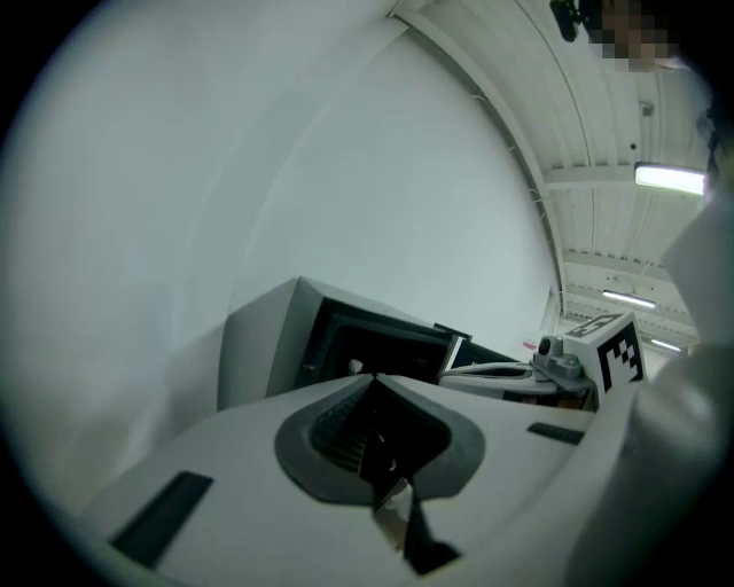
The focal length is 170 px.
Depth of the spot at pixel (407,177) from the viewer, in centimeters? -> 66.1 centimeters
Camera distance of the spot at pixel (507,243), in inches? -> 46.2 inches
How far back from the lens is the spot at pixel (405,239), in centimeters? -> 71.3 centimeters
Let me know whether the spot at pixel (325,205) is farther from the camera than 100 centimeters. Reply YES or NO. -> NO
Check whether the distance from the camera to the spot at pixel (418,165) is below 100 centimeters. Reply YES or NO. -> YES
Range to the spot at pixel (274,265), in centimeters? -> 50.8 centimeters
